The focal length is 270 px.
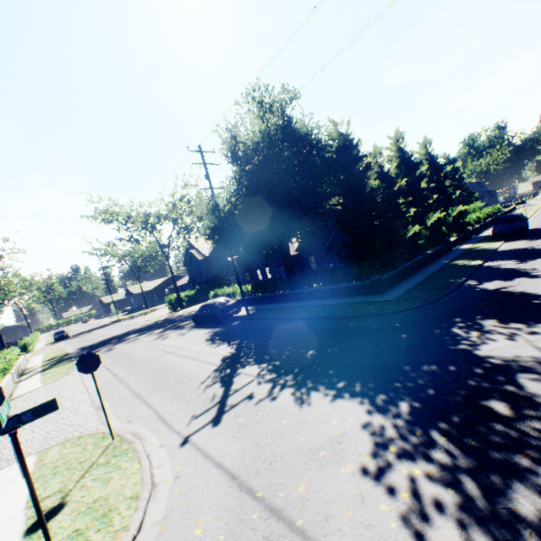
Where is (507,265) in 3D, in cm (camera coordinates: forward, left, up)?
(1325, -1161, 27)

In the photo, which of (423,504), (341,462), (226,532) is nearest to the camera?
(423,504)

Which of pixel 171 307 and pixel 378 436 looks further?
pixel 171 307

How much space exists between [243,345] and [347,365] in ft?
19.5

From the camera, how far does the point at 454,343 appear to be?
703 centimetres

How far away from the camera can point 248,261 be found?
39.1 meters

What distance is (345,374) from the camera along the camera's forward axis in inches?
278

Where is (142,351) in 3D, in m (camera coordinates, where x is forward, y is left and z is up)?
(17.39, 8.23, -5.19)

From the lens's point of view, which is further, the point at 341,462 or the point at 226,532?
the point at 341,462

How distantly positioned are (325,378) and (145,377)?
8.37m

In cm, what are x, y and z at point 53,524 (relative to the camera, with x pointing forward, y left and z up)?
(461, 370, -433)

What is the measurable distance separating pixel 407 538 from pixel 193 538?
2.79 m

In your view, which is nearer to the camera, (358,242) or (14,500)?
(14,500)

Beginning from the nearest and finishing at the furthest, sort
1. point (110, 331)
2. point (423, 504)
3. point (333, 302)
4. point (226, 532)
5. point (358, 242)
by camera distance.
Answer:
point (423, 504) → point (226, 532) → point (333, 302) → point (358, 242) → point (110, 331)

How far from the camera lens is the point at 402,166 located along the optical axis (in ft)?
74.7

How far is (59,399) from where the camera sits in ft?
38.8

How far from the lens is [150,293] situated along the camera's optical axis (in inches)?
3027

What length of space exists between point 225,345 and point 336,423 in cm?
871

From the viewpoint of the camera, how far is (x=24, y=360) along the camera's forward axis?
26781mm

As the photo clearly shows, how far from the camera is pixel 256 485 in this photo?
14.2ft

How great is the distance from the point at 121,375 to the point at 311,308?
10284 millimetres

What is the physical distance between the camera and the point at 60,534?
436 cm

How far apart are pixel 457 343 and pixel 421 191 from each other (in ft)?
61.1
